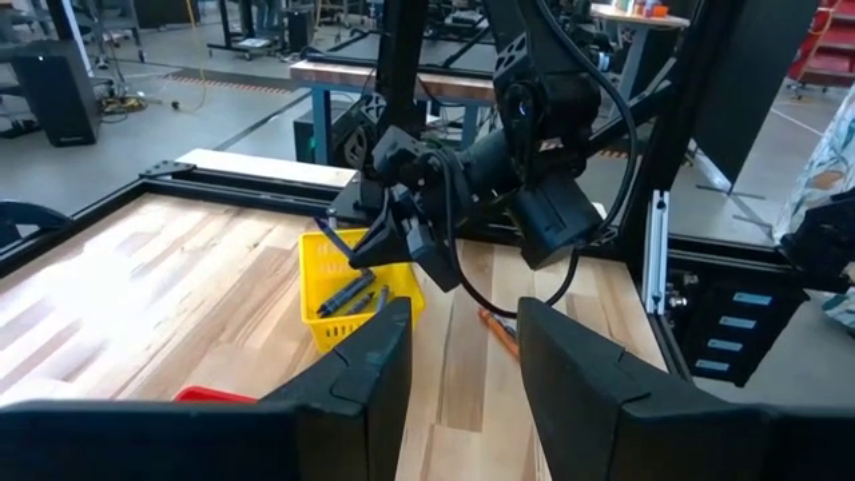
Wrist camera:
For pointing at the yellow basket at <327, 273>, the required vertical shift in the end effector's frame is down.
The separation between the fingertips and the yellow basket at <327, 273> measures 43.2 cm.
